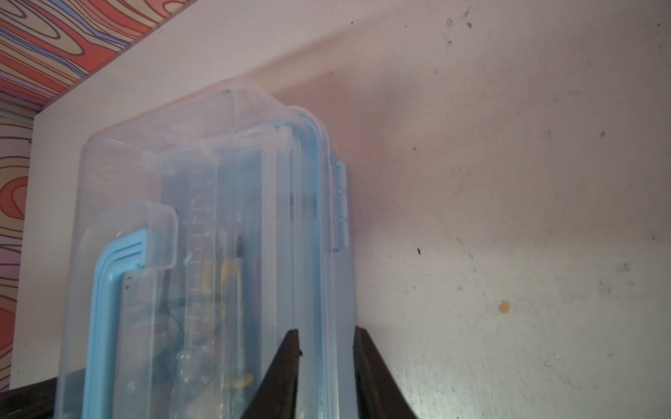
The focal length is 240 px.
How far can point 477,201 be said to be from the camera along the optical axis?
0.549ft

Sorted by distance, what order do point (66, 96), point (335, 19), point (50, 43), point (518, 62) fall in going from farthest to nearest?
point (66, 96), point (50, 43), point (335, 19), point (518, 62)

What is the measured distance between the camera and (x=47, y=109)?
1.668 ft

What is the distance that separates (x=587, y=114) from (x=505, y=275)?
0.356ft

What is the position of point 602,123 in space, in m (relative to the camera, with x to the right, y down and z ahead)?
(0.173, -0.050, 0.145)

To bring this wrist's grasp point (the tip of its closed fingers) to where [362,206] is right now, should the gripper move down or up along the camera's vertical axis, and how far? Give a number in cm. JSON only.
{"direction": "up", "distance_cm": 5.2}

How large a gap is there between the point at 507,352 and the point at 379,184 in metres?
0.14

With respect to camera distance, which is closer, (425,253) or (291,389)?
(291,389)

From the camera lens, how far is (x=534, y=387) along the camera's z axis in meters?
0.14

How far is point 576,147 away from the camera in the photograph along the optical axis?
14.9 cm

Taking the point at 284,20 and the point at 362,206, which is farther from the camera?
the point at 284,20

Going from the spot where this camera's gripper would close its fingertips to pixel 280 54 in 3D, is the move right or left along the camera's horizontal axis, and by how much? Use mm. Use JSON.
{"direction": "left", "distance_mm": 46}

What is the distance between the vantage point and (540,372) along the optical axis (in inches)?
5.68

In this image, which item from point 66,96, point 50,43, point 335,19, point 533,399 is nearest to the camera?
point 533,399

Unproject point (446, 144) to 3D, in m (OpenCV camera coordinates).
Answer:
(0.094, -0.046, 0.179)

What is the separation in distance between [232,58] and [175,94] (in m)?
0.10

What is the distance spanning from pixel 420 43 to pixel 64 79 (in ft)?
2.25

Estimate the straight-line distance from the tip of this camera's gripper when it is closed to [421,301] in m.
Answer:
0.11

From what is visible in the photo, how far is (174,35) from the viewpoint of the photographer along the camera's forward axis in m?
0.34

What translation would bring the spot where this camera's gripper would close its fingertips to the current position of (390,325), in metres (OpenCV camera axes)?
(0.053, 0.035, 0.087)

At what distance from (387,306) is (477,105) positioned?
15.7cm

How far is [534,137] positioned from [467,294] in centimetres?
11.0

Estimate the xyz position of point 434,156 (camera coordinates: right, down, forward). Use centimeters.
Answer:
(8.6, -3.8, 18.2)

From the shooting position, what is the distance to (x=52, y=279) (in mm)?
416

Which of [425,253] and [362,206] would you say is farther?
[362,206]

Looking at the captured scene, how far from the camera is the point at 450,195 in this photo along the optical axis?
6.87 inches

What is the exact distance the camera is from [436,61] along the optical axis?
189 mm
